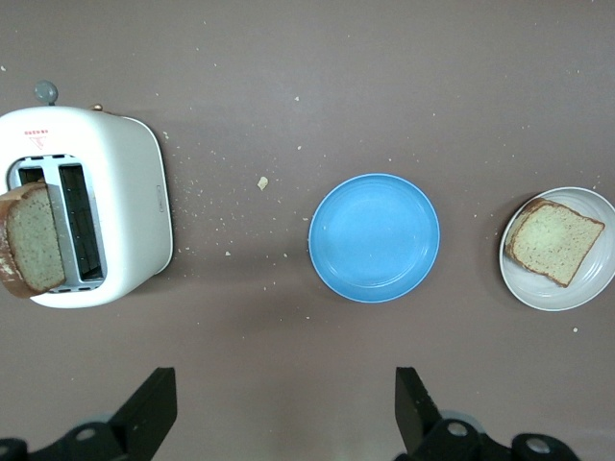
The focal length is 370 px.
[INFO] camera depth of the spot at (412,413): 12.0 centimeters
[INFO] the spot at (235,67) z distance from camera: 53.1 centimeters
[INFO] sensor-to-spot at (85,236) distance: 44.0 centimeters
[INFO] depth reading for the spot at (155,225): 49.5 centimeters
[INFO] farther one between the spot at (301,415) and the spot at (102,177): The spot at (301,415)
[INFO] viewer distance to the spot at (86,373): 60.6 centimeters
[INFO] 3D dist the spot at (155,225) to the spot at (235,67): 25.1 centimeters
